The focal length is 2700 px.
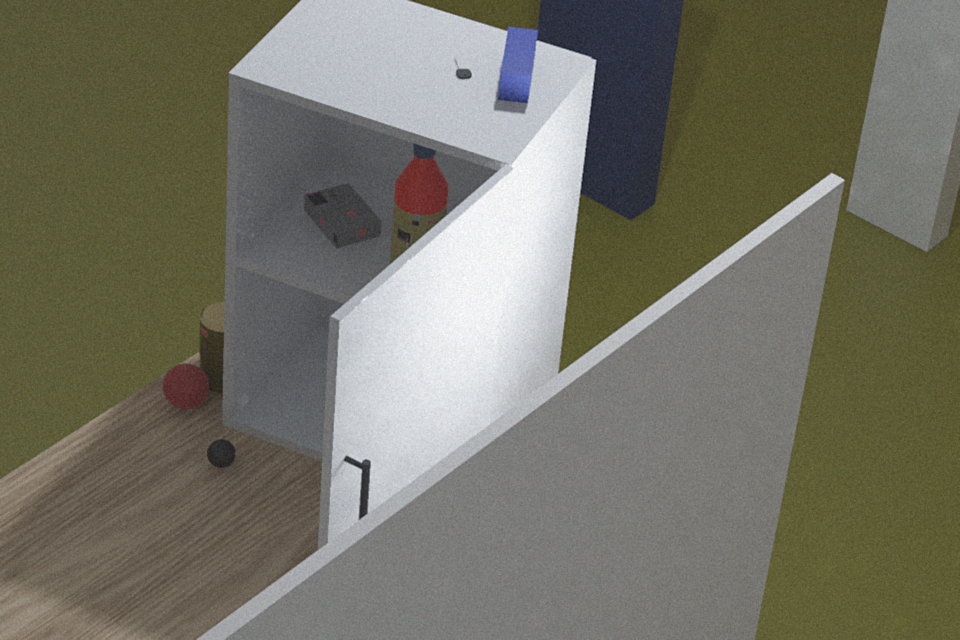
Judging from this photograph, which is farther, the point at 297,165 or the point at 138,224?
the point at 138,224

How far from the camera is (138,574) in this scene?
11.748 ft

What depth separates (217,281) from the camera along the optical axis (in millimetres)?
5454

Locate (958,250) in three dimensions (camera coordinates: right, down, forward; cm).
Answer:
(101.3, -14.7, 572.3)

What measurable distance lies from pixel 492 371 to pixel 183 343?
185.9 cm

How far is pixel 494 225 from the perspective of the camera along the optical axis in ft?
10.992

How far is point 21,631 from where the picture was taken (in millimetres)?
3484

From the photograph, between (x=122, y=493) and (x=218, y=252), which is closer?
(x=122, y=493)

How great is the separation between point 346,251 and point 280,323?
25.4 cm

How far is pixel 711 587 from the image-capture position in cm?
372.9

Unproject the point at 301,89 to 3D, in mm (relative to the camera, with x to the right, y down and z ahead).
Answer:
(-227, -293, 3434)

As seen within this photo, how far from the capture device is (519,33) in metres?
3.496

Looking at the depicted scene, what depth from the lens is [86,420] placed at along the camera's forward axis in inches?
200.69

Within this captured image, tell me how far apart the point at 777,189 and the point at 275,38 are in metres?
2.500

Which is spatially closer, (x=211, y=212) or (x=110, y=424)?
(x=110, y=424)

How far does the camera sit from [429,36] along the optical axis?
3.552m

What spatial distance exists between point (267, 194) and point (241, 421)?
13.76 inches
